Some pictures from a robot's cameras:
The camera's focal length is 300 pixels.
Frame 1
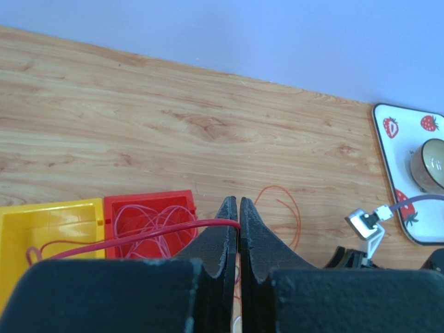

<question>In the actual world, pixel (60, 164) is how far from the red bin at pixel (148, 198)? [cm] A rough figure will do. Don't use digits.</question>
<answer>Eighteen centimetres.</answer>
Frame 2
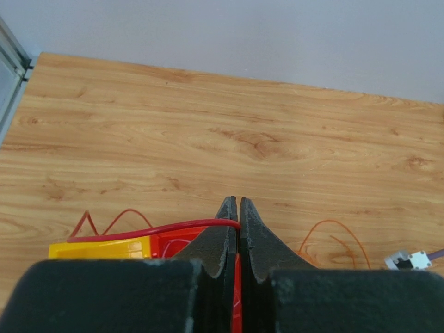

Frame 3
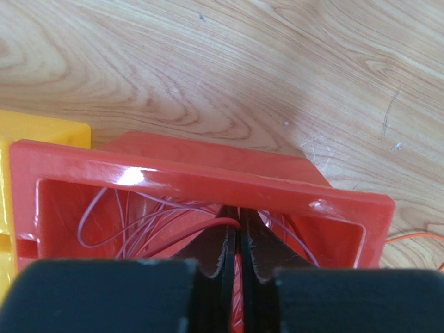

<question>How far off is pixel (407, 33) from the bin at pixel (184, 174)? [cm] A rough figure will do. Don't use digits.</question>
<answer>Fourteen centimetres.</answer>
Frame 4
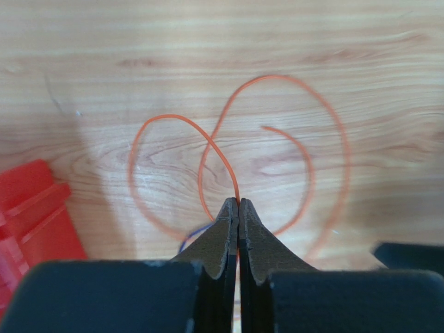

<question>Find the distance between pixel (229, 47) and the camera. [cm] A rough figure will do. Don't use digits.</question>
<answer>Twenty-two centimetres.</answer>
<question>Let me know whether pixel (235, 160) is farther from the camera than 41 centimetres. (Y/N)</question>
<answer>N.</answer>
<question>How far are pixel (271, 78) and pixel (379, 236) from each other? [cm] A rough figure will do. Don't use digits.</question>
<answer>Seventeen centimetres.</answer>
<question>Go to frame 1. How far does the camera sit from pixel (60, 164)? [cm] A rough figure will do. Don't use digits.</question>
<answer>Forty-nine centimetres.</answer>
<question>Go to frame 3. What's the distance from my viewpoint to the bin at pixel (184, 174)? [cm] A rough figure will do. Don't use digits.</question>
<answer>Ten centimetres.</answer>
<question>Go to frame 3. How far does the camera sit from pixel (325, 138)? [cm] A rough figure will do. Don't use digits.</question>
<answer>Seventeen centimetres.</answer>
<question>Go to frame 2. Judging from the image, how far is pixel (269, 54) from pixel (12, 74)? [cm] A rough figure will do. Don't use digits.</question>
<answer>Forty-nine centimetres.</answer>
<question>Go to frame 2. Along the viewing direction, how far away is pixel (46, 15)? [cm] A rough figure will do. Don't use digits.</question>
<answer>Fifty-one centimetres.</answer>
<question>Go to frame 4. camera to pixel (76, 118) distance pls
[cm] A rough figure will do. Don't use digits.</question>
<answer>Twenty-two centimetres.</answer>
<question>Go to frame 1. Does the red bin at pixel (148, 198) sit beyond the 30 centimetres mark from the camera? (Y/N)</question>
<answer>Y.</answer>
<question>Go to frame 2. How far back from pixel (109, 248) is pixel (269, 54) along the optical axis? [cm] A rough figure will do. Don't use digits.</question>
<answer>Sixteen centimetres.</answer>
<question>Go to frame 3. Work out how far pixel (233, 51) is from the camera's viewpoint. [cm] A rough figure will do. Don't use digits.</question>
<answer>Fifteen centimetres.</answer>
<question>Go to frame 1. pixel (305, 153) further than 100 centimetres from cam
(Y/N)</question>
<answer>N.</answer>
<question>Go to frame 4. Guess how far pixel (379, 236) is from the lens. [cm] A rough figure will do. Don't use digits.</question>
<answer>Twenty-six centimetres.</answer>
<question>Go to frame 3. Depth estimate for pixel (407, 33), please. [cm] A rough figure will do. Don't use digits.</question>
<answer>Fifteen centimetres.</answer>
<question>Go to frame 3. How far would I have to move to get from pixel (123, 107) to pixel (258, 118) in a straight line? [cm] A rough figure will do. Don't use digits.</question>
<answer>Seven centimetres.</answer>
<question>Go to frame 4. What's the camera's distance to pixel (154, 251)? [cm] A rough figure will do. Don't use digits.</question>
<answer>Twenty-four centimetres.</answer>
